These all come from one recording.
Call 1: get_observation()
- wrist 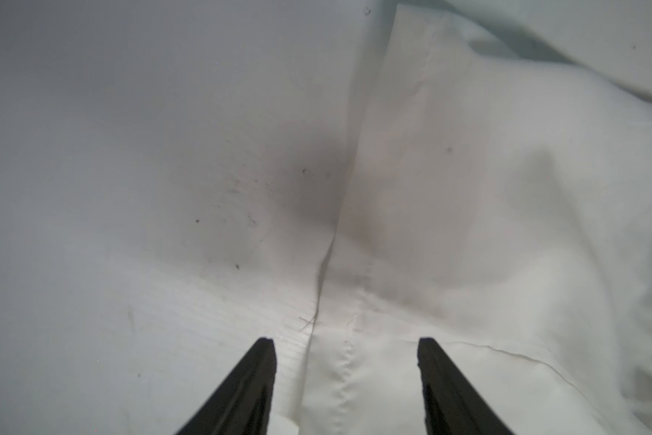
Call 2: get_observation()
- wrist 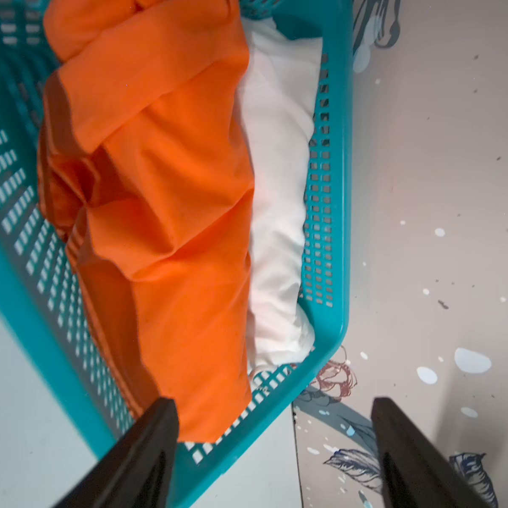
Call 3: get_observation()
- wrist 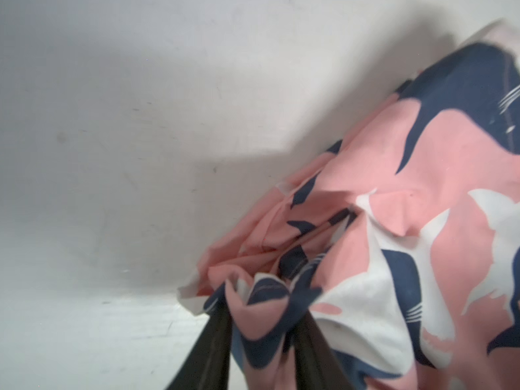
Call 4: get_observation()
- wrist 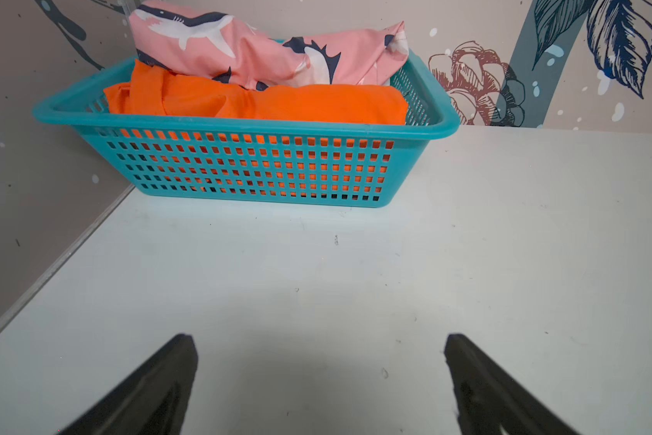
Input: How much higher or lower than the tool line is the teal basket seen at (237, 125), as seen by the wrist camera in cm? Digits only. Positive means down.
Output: -4
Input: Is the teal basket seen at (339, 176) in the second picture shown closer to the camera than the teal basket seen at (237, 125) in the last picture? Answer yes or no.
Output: no
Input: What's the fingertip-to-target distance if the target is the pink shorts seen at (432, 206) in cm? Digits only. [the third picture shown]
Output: 11
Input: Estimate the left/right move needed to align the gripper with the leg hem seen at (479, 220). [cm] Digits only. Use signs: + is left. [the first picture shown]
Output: -7
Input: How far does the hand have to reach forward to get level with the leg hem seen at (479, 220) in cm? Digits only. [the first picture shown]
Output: 6
